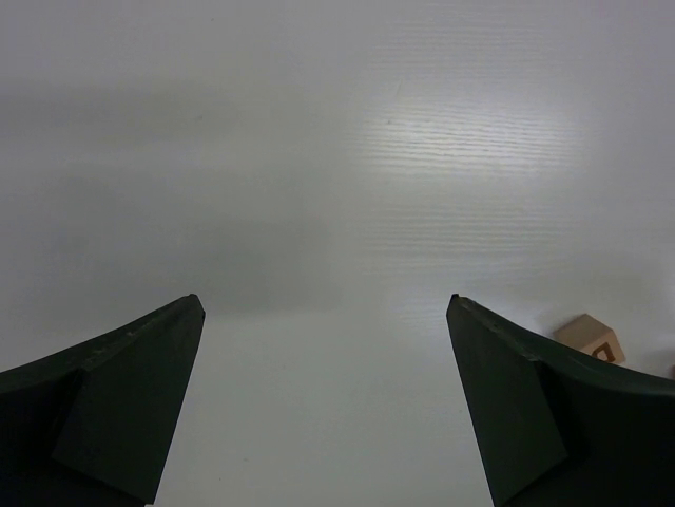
measured depth of the spot at pixel <204, 107> - 10.0 in
the spot at pixel <637, 61> observed depth - 10.7 in
lens-to-spot at pixel <284, 324> distance - 11.7 in
line length the spot at pixel <204, 107> to the spot at pixel <199, 265> - 4.0 in
the spot at pixel <193, 285> depth estimate - 11.1 in
